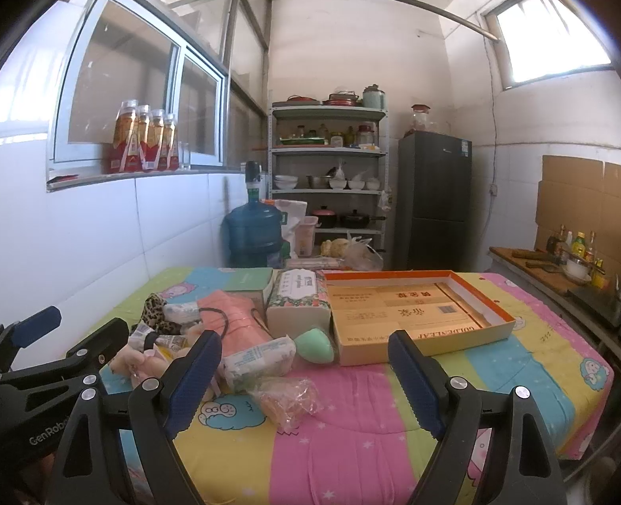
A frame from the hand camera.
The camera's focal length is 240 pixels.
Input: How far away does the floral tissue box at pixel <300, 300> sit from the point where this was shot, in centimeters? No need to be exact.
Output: 32 cm from the camera.
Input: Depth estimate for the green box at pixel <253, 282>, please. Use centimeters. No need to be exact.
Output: Somewhere near 35 cm.
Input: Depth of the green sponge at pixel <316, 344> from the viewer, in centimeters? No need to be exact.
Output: It's 27 cm away.
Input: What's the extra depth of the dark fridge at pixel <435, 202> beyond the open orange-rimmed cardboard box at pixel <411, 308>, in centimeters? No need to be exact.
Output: 139 cm more distance.
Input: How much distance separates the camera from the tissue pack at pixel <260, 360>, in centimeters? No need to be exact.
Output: 22 cm or so.
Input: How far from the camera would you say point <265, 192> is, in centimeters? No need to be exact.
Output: Estimated at 197 cm.
